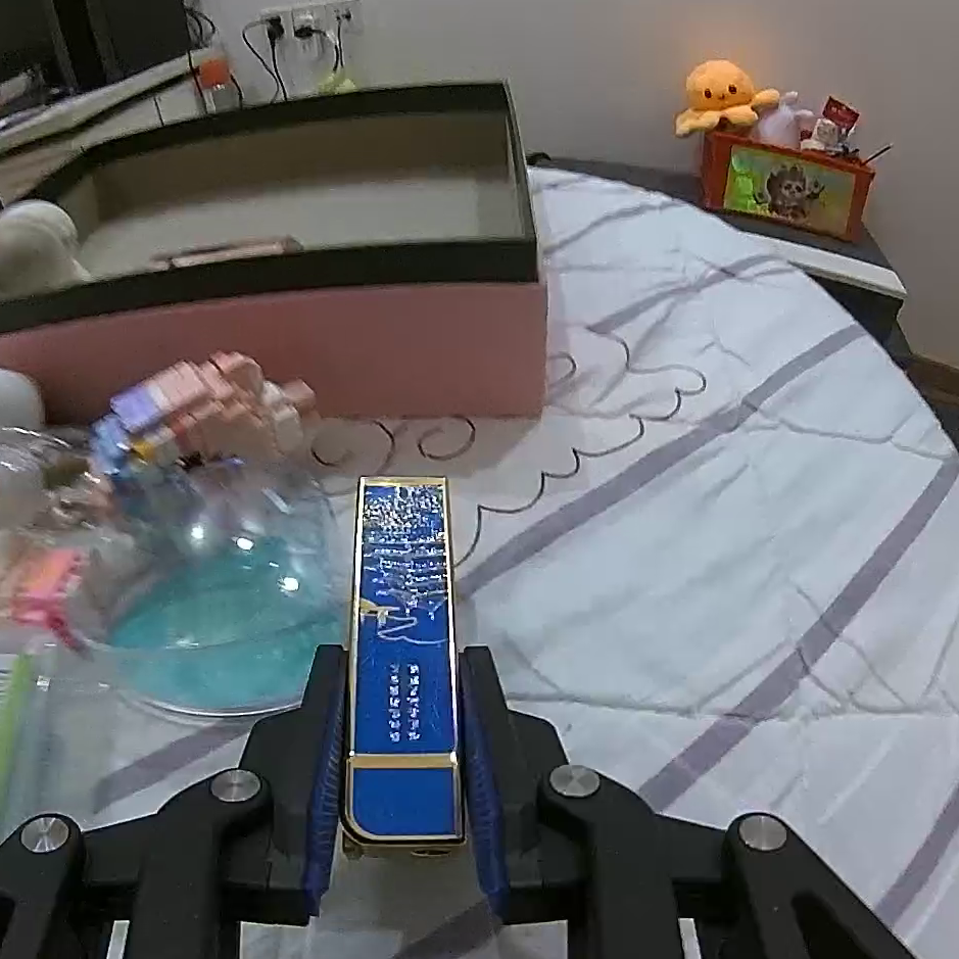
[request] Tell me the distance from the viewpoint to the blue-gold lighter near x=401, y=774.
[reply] 3.7 inches
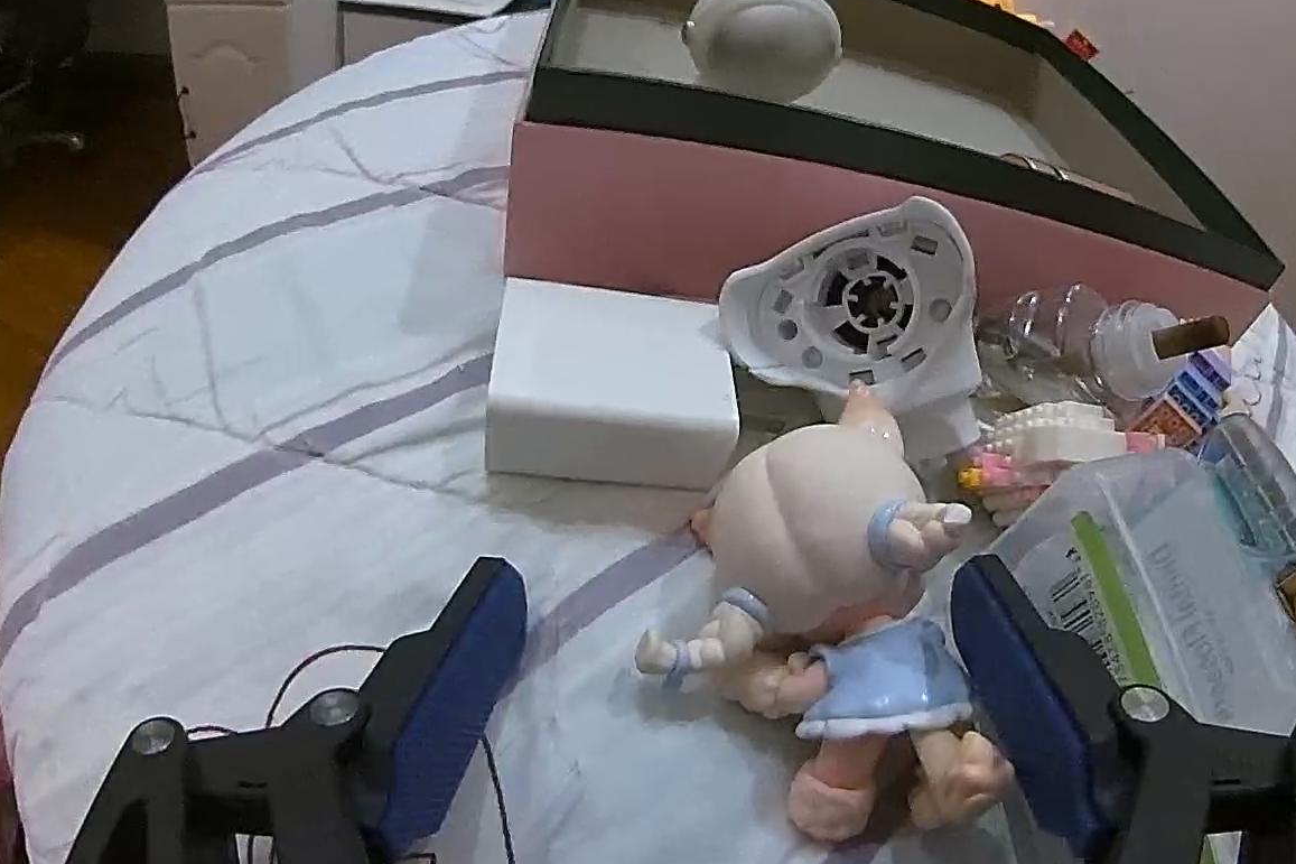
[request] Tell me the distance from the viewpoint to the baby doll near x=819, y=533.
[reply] 4.3 inches
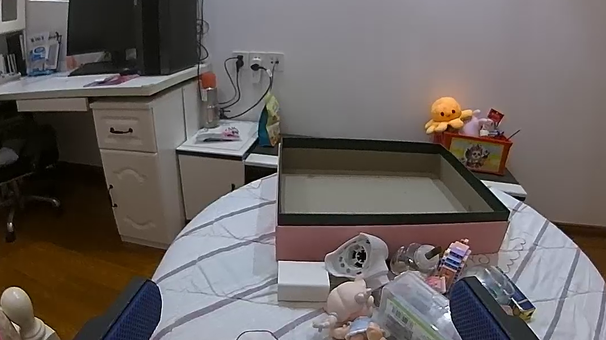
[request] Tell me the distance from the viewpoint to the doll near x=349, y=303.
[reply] 11.2 inches
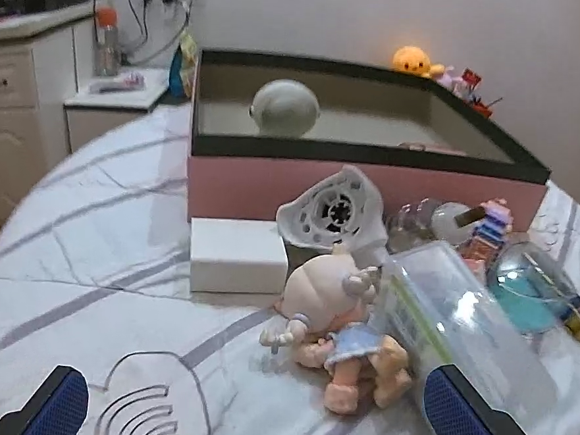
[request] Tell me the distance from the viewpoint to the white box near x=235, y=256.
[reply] 8.0 inches
